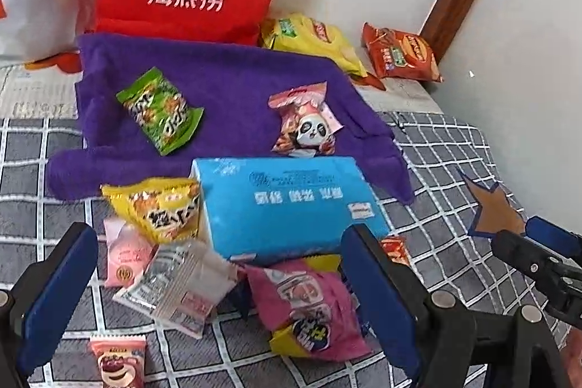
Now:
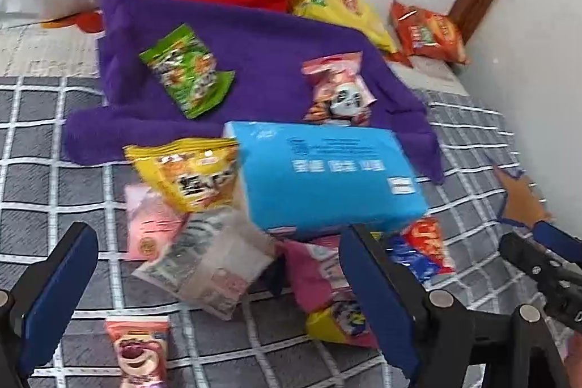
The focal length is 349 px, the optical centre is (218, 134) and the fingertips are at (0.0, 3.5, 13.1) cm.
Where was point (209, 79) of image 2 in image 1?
[179, 117]
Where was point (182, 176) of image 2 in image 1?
[152, 211]
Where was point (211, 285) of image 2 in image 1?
[180, 307]
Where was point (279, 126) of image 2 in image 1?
[242, 161]
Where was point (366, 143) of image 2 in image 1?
[326, 173]
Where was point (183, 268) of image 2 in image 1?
[155, 293]
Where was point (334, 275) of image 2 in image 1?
[291, 296]
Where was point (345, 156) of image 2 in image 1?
[304, 186]
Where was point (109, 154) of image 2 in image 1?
[89, 191]
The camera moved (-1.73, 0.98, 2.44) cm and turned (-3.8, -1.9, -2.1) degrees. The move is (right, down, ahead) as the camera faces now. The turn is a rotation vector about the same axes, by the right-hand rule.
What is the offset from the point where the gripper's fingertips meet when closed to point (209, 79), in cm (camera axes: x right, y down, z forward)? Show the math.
Match in image 1: (179, 117)
Lens distortion: too large to triangulate
Depth ≈ 30.9 cm
Right of the camera = (x − centre x) × depth ÷ focal length = (209 − 218) × 30.9 ÷ 349 = -0.8 cm
Down from the camera = (y − centre y) × depth ÷ focal length = (79 − 134) × 30.9 ÷ 349 = -4.9 cm
Offset = (right, down, depth) − fingertips = (-0.8, -4.9, 30.9) − (0.0, 3.5, 13.1) = (-0.8, -8.4, 17.8) cm
Between the fingers? no
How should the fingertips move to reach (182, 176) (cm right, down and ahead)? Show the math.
Match in image 1: (152, 211)
Lens distortion: too large to triangulate
Depth ≈ 20.8 cm
Right of the camera = (x − centre x) × depth ÷ focal length = (182 − 218) × 20.8 ÷ 349 = -2.1 cm
Down from the camera = (y − centre y) × depth ÷ focal length = (176 − 134) × 20.8 ÷ 349 = 2.5 cm
Offset = (right, down, depth) − fingertips = (-2.1, 2.5, 20.8) − (0.0, 3.5, 13.1) = (-2.1, -1.0, 7.7) cm
Between the fingers? no
